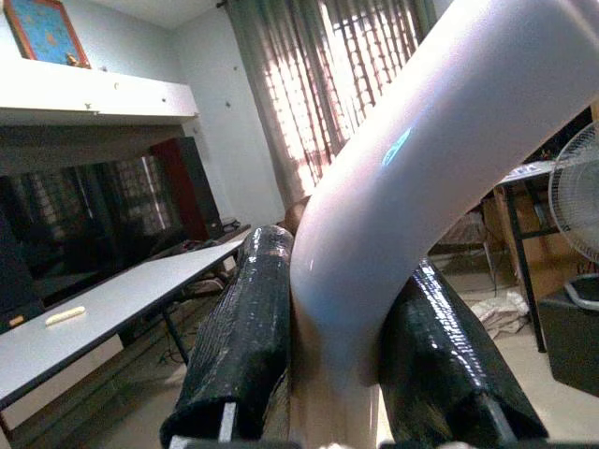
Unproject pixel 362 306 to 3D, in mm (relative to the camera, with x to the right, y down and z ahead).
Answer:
(11, 14, 64)

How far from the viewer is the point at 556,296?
3.680 feet

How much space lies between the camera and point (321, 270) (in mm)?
63

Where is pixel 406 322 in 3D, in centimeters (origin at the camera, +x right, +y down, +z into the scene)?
(1.8, 1.7, 6.2)

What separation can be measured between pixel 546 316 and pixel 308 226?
4.142ft

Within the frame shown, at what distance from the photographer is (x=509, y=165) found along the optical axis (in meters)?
0.071

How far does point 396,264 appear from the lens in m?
0.061

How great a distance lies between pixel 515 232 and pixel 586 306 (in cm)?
32.4

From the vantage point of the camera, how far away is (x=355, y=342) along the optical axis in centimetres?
6.8

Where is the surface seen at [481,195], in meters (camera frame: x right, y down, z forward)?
(0.031, -0.004, 0.065)

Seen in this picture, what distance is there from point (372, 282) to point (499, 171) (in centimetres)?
3.2

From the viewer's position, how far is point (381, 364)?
0.231 ft

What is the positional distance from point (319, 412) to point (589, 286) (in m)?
1.320

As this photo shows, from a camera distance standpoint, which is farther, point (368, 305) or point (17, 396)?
point (17, 396)

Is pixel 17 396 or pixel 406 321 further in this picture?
pixel 17 396

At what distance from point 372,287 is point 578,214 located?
45.64 inches

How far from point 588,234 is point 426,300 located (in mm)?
1166

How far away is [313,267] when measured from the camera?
0.211 ft

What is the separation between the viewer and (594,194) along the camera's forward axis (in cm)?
94.9

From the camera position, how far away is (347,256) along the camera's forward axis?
0.198 feet
